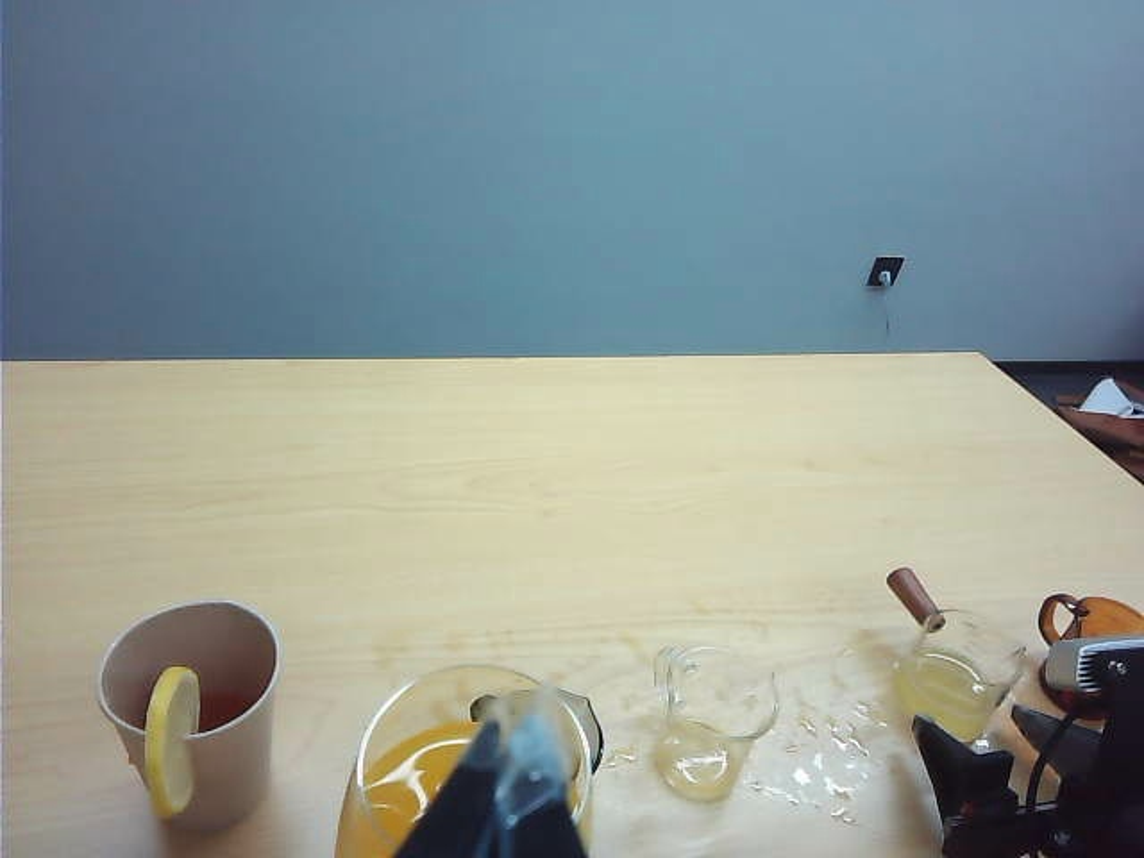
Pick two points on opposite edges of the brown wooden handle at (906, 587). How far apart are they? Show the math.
Actual size ~ 3.7 cm
Opposite edges: (894, 570), (928, 616)
Apparent size = sqrt((928 - 894)**2 + (616 - 570)**2) = 57 px
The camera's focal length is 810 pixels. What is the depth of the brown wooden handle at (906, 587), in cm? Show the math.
Depth = focal length * actual size / apparent size = 810 * 3.7 / 57 = 52.6 cm
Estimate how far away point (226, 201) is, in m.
1.594
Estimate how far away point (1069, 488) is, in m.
0.762
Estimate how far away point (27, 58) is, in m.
1.349
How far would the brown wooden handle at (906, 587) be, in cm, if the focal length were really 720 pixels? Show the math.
Depth = focal length * actual size / apparent size = 720 * 3.7 / 57 = 46.7 cm
